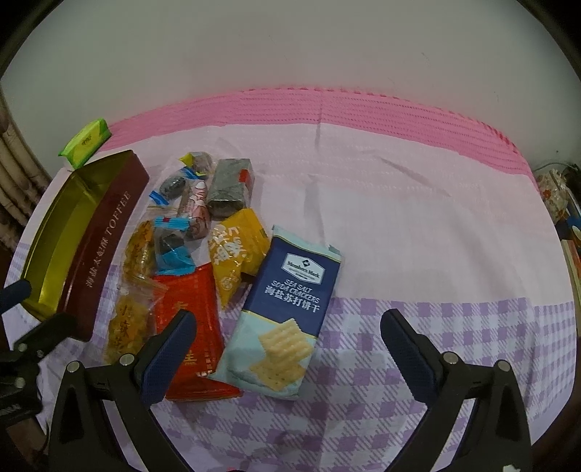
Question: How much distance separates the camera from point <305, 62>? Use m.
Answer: 0.311 m from the camera.

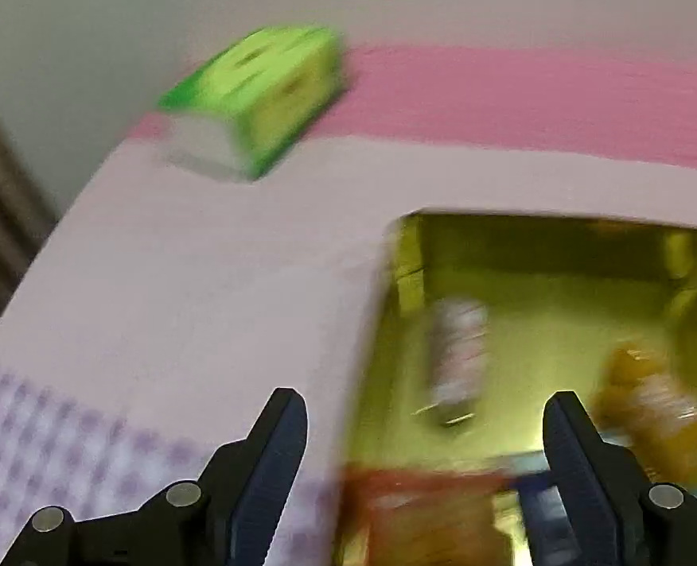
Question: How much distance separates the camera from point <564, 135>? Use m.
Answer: 0.324 m from the camera.

